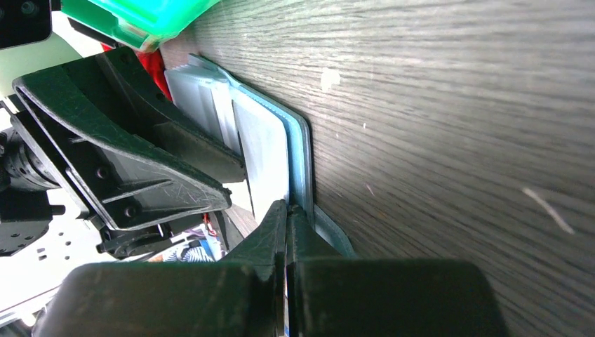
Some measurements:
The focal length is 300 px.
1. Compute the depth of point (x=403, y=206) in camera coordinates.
Around 8.6 cm.
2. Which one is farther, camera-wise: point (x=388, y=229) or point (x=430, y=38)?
Point (x=388, y=229).
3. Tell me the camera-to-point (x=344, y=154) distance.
Around 10.3 cm.
